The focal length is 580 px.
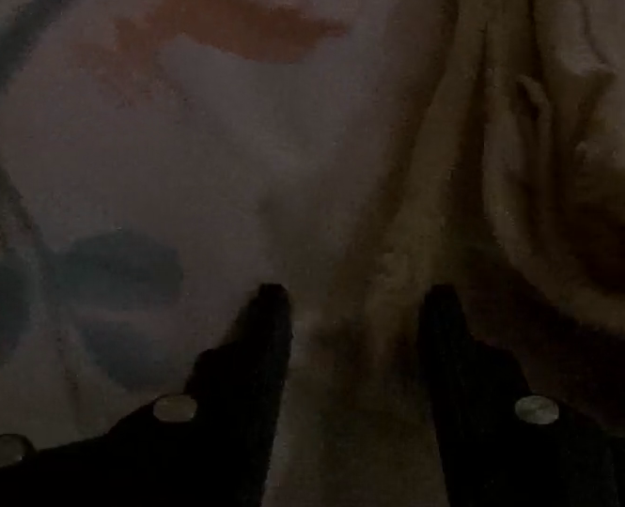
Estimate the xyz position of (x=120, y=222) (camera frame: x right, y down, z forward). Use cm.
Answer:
(-3.9, -0.5, 11.3)

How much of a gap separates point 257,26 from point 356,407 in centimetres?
9.6

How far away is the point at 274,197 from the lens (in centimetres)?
12.9

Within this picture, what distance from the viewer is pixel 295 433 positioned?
0.12m

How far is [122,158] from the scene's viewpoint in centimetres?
11.7

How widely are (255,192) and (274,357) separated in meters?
0.04

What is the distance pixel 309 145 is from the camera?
0.448 ft

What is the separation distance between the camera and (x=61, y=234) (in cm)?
10.8

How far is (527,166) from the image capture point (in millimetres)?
131

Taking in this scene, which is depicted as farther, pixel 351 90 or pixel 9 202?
pixel 351 90

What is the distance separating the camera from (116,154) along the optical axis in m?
0.12

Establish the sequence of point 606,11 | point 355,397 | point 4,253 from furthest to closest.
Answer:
point 606,11 > point 355,397 > point 4,253

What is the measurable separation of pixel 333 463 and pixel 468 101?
93mm

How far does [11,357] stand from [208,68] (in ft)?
0.26

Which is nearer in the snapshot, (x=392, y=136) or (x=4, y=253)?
(x=4, y=253)

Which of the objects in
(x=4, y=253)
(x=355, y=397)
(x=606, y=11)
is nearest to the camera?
(x=4, y=253)

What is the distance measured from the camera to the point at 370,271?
5.24 inches

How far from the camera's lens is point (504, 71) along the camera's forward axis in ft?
0.45

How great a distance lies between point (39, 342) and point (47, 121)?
46mm

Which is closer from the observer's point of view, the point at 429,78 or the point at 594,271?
the point at 594,271

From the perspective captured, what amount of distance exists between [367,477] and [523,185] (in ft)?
0.25

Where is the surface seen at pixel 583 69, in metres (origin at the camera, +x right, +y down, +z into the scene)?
(0.069, -0.045, 0.130)

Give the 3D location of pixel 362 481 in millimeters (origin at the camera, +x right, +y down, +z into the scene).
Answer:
(10, 49, 117)
